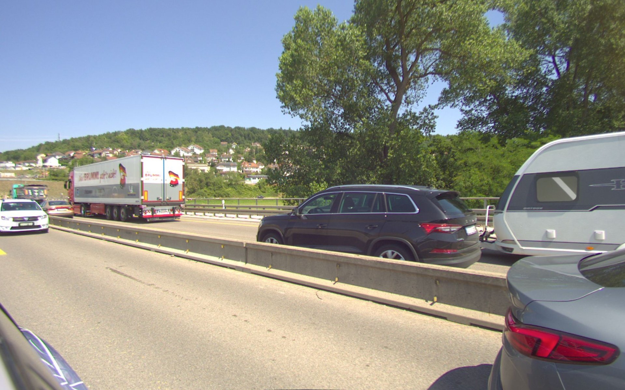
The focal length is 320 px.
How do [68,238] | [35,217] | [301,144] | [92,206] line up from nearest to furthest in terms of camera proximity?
[68,238] → [35,217] → [92,206] → [301,144]

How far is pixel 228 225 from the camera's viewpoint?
57.6 ft

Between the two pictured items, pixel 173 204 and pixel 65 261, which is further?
pixel 173 204

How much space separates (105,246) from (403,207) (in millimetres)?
9457

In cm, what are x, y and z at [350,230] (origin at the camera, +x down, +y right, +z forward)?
(61, 73, 553)

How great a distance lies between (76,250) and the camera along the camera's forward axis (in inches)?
380

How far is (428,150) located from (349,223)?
21.3m

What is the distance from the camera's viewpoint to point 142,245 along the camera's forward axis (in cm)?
942

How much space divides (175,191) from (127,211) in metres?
3.28

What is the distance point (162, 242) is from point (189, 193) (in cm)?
1193

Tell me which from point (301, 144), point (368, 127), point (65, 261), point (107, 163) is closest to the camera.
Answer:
point (65, 261)

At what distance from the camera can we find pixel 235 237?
12094 millimetres

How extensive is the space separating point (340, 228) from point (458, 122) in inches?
1665

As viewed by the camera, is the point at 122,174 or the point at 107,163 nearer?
the point at 122,174

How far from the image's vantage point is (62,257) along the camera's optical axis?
8351 mm

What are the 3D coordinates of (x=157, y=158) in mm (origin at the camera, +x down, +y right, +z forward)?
(-1985, -8640, 18721)

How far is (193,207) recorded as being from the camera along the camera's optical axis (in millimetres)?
24669

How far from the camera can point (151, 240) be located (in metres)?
9.10

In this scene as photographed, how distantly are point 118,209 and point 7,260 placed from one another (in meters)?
13.5

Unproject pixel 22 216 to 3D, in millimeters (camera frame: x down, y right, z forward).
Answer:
(1020, -12902, 14685)

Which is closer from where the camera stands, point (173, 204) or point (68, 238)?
point (68, 238)

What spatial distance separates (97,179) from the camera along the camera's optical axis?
76.0ft

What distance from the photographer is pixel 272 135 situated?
104ft
